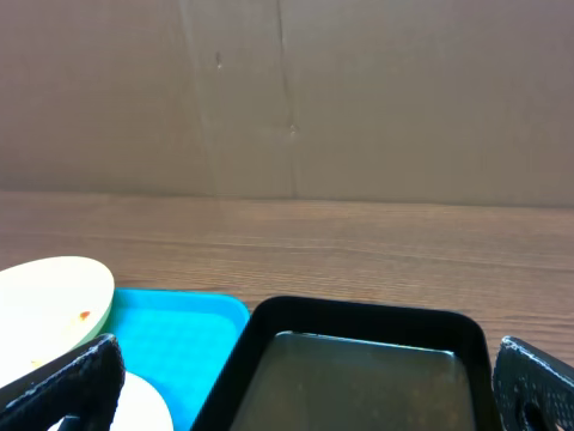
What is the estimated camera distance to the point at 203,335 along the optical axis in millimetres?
376

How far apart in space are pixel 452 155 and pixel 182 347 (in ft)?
1.45

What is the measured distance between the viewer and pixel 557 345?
31.8cm

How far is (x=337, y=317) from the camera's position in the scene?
0.34 metres

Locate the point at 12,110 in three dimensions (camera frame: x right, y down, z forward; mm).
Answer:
(-530, -203, 772)

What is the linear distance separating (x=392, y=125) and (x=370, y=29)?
0.438 ft

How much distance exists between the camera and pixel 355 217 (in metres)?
0.58

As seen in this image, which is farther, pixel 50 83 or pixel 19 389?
pixel 50 83

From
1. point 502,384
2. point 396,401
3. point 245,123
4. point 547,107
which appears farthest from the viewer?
point 245,123

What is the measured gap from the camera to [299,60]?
0.55 metres

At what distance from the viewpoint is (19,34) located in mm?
681

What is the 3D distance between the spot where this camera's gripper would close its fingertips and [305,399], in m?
0.23

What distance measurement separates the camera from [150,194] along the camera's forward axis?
75.0 centimetres

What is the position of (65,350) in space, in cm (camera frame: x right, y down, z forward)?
(-20.9, 12.7, 37.6)

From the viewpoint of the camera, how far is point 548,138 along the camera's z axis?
1.667 ft

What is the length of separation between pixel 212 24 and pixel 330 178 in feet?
0.94

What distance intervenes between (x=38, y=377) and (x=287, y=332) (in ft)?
1.01

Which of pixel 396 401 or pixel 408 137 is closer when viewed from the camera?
pixel 396 401

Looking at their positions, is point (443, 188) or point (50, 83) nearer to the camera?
point (443, 188)

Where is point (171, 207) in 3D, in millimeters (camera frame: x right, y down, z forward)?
(-197, -13, 678)

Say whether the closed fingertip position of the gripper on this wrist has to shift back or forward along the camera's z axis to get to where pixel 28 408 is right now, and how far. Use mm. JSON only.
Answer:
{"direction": "back", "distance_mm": 28}

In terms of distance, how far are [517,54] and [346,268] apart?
34.8 cm

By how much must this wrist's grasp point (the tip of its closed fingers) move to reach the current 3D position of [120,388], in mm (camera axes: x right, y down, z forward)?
(-46, 8, 2)

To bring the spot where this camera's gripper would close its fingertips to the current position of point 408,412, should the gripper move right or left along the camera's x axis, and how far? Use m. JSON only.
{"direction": "right", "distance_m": 0.084}

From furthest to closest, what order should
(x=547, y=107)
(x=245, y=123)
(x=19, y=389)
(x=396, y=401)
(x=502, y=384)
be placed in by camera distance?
(x=245, y=123) → (x=547, y=107) → (x=396, y=401) → (x=502, y=384) → (x=19, y=389)

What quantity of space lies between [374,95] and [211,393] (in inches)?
17.30

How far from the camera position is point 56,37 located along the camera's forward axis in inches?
25.84
